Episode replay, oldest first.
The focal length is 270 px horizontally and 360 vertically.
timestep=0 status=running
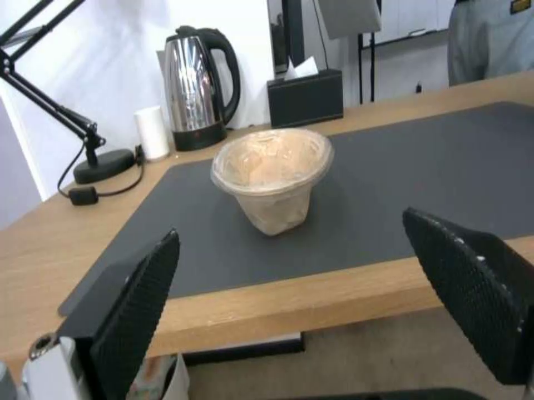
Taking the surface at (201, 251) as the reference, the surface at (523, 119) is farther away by 163 mm.
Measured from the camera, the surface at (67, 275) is 334 mm away.
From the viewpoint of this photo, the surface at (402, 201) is 332 mm away.
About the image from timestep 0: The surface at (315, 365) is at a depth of 1105 mm.
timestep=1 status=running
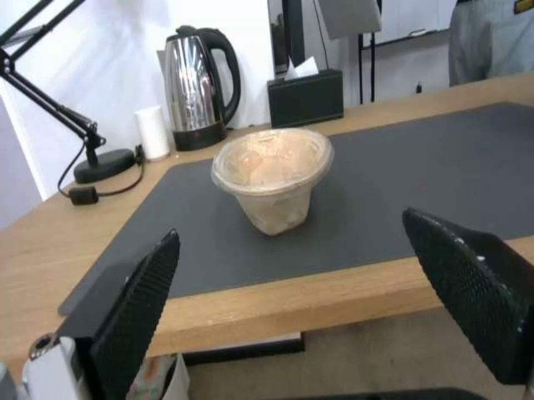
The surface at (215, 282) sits 268 mm from the camera.
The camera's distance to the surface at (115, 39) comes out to 791 mm.
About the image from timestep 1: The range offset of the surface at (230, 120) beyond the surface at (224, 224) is 497 mm.
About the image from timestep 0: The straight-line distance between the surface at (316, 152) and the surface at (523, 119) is 424 mm.
